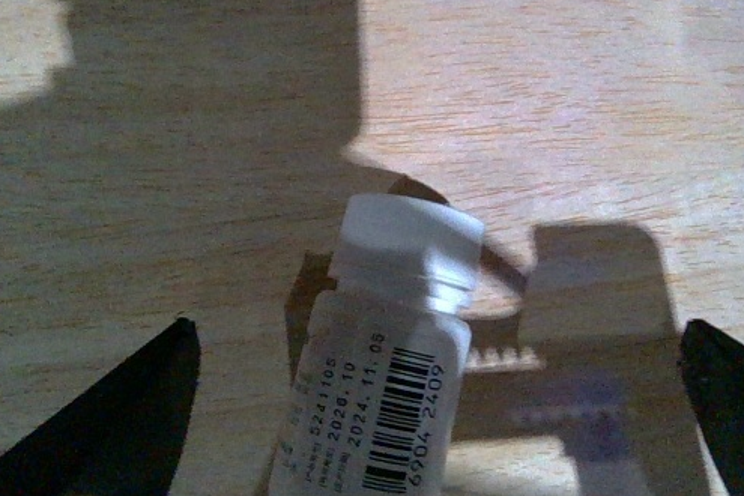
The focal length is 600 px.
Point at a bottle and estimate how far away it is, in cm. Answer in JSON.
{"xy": [365, 430], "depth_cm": 9.3}
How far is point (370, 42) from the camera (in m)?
0.132
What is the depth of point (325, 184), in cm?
12.6
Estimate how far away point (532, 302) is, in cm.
12.5
